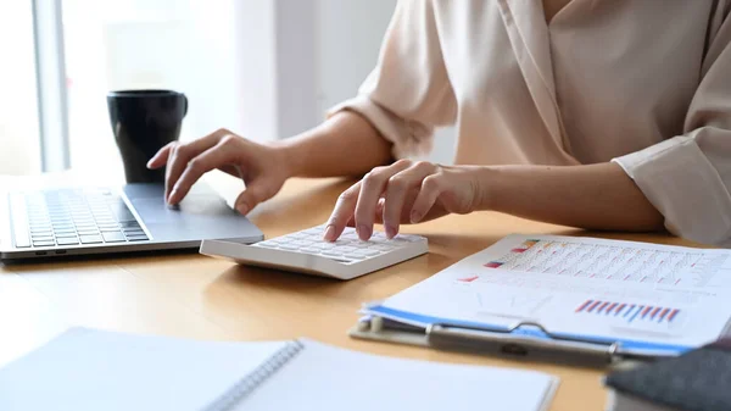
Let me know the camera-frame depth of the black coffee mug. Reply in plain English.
The black coffee mug appears at a camera distance of 1.54 metres.
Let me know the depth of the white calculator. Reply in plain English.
The white calculator appears at a camera distance of 1.15 metres.
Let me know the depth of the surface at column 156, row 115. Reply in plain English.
The surface at column 156, row 115 appears at a camera distance of 1.54 metres.
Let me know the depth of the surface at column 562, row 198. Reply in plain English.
The surface at column 562, row 198 appears at a camera distance of 1.31 metres.
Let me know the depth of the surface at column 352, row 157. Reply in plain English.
The surface at column 352, row 157 appears at a camera distance of 1.62 metres.
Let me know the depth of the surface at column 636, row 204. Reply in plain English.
The surface at column 636, row 204 appears at a camera distance of 1.31 metres.
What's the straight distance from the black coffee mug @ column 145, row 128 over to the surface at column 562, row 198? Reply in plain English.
Straight-line distance, the black coffee mug @ column 145, row 128 to the surface at column 562, row 198: 0.51 metres.
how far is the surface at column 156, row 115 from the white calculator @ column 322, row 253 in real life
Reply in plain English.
The vector from the white calculator @ column 322, row 253 to the surface at column 156, row 115 has a length of 0.46 metres.
